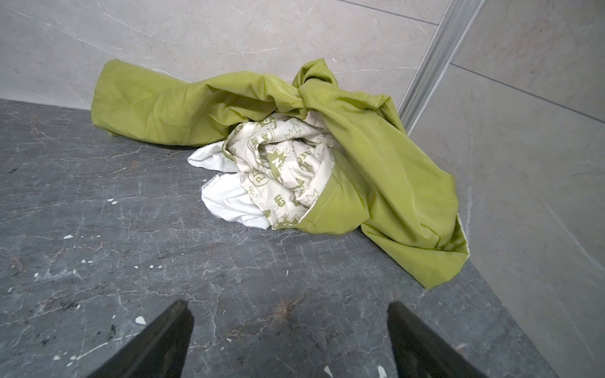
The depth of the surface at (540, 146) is 0.280 metres.
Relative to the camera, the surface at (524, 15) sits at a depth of 0.304 metres.
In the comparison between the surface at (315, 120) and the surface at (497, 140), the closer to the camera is the surface at (315, 120).
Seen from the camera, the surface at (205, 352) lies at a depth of 0.169 metres.
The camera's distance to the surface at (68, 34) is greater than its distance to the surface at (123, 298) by 0.165 metres.
